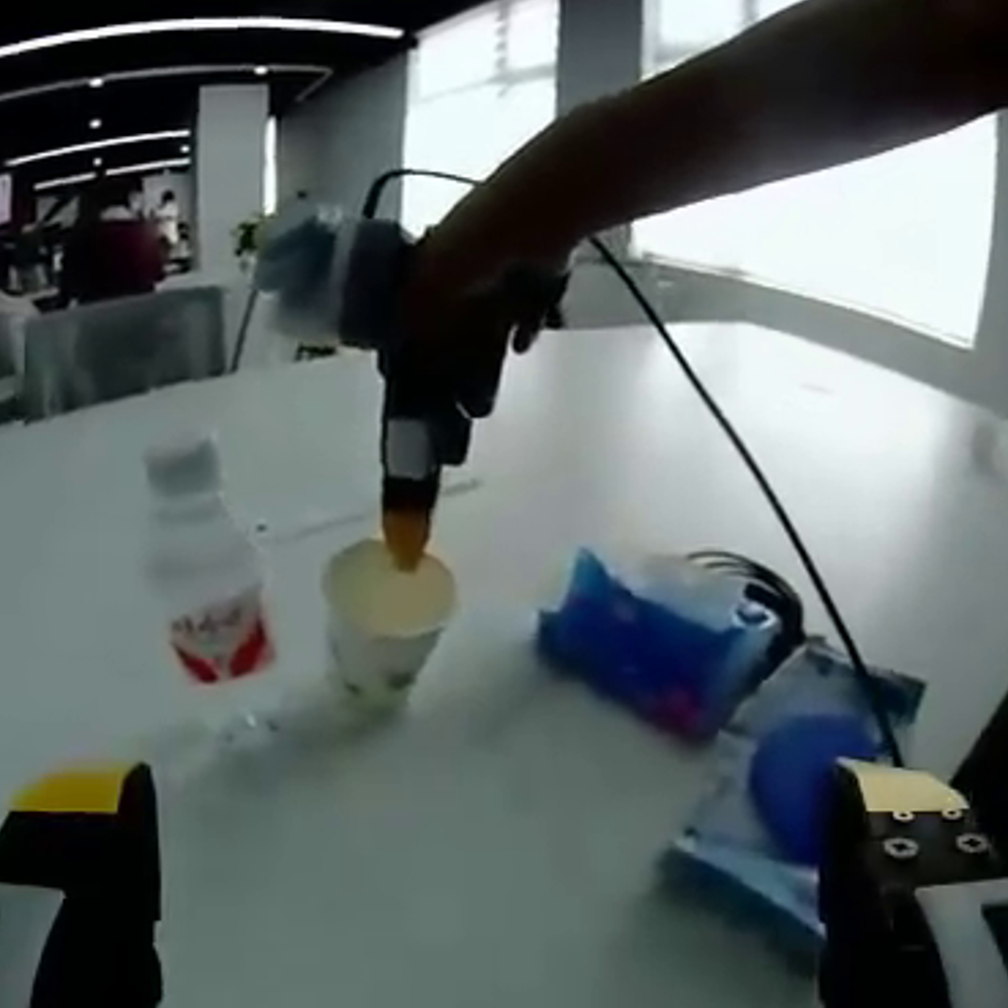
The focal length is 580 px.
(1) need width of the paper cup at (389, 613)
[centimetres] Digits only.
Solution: 6.5
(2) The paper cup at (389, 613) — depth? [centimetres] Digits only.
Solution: 28.5
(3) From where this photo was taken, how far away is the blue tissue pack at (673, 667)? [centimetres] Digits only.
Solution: 33.2
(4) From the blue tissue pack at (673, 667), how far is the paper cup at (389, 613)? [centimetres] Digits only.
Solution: 17.2
